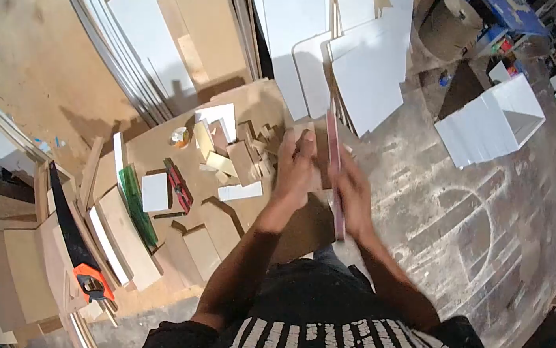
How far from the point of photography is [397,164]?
147.5cm

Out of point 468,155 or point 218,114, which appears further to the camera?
point 468,155

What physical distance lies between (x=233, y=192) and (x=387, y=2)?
1.391 meters

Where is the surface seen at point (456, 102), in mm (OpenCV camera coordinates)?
(1506, -641, 1609)

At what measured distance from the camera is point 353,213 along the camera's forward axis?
357mm

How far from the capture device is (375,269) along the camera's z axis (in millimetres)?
343

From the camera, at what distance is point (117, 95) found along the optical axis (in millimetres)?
1008

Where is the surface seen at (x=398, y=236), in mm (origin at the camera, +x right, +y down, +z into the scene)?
(788, 411, 1420)

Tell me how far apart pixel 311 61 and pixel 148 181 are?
3.326ft

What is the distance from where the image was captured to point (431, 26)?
1.487m

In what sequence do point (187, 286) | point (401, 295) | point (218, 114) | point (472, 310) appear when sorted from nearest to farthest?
point (401, 295) < point (187, 286) < point (218, 114) < point (472, 310)

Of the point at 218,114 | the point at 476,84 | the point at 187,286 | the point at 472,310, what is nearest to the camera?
the point at 187,286

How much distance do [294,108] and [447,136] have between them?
109.4 centimetres

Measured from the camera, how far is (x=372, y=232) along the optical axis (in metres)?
0.358

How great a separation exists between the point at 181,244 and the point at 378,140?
1.366m

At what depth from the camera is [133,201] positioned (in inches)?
25.80

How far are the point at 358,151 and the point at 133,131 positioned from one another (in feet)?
4.531

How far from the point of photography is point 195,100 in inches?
49.90

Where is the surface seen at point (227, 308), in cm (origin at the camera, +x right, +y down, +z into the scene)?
(-8.0, 19.9, 31.8)

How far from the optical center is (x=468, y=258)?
4.378 ft

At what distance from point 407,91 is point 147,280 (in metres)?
1.907

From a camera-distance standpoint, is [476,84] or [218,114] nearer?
[218,114]

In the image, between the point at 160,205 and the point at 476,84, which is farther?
the point at 476,84
